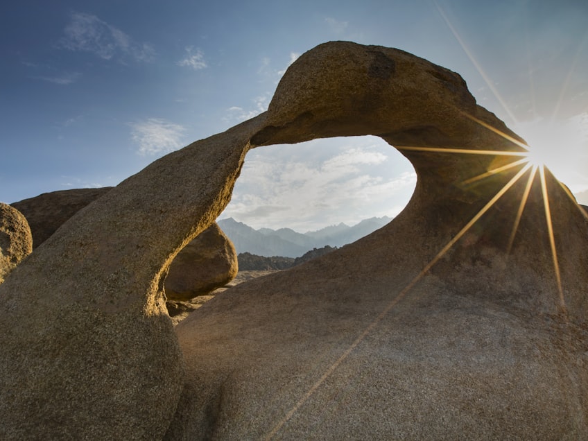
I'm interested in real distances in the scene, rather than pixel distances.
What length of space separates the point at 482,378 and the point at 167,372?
2.45m

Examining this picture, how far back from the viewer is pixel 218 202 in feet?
10.5

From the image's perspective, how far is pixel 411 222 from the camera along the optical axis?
541 centimetres

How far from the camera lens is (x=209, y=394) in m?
2.81

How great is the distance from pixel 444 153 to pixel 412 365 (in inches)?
117

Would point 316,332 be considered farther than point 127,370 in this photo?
Yes

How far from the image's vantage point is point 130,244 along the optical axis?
8.91 ft

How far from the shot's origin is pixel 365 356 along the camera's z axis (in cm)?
297

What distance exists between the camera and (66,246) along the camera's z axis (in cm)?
275

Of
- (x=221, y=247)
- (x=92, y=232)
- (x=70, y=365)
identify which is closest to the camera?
(x=70, y=365)

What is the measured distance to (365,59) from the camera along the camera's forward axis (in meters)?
3.66

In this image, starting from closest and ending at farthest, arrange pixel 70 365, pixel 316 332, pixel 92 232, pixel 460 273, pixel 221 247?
pixel 70 365, pixel 92 232, pixel 316 332, pixel 460 273, pixel 221 247

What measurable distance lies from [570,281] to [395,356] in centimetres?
253

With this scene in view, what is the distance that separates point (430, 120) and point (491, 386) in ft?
9.57

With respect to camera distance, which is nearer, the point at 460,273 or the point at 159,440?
the point at 159,440

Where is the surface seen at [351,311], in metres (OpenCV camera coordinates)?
(0.66, 1.05, 4.03)

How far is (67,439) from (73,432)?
0.04m

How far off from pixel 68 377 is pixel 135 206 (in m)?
1.33

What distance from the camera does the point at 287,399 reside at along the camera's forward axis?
2.61 m

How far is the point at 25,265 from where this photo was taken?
8.88 feet

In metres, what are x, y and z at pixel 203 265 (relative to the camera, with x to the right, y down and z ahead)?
(-2.27, 1.14, 8.82)

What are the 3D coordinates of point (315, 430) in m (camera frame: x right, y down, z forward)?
(0.15, 1.44, 2.40)

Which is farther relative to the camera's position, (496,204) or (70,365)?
(496,204)
